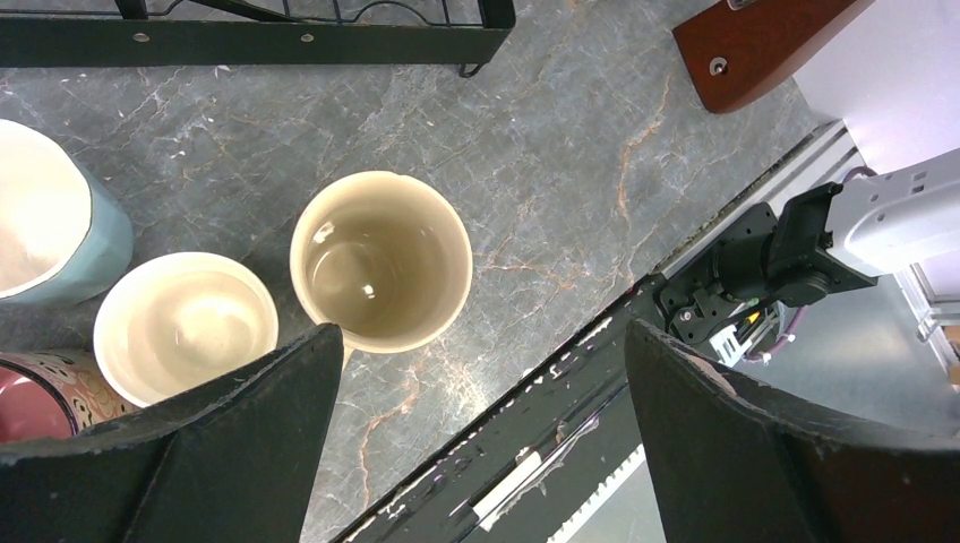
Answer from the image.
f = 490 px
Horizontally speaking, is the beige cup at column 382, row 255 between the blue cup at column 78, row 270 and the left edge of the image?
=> No
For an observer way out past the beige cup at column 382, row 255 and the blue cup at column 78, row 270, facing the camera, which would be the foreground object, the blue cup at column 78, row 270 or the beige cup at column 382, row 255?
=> The beige cup
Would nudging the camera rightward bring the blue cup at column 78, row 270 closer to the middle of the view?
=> No
